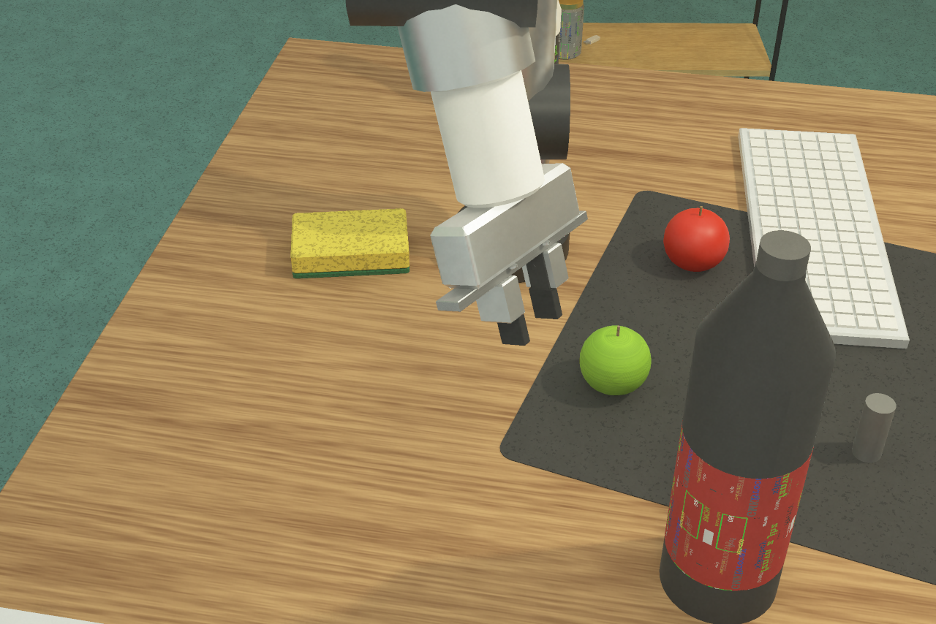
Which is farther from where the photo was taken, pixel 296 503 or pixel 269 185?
pixel 269 185

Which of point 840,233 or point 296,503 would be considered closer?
point 296,503

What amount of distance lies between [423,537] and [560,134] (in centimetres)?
38.7

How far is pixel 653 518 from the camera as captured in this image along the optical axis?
3.244 feet

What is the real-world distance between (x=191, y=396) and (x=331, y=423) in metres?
0.130

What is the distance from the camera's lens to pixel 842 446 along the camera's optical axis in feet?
3.444

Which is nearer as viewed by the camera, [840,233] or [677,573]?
[677,573]

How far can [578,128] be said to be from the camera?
144.7 centimetres

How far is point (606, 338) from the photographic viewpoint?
1.070 meters

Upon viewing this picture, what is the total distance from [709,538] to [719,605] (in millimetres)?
68

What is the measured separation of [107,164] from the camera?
2.954m

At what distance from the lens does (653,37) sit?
9.884ft

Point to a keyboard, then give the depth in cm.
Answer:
(835, 225), 127.3 cm

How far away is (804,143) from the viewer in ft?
4.555

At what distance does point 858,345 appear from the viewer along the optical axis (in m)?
1.146

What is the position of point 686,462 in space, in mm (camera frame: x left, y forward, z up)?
(-147, 845, -102)

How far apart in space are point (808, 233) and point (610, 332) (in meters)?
0.301

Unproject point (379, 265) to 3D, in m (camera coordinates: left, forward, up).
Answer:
(0.086, 1.223, 0.045)
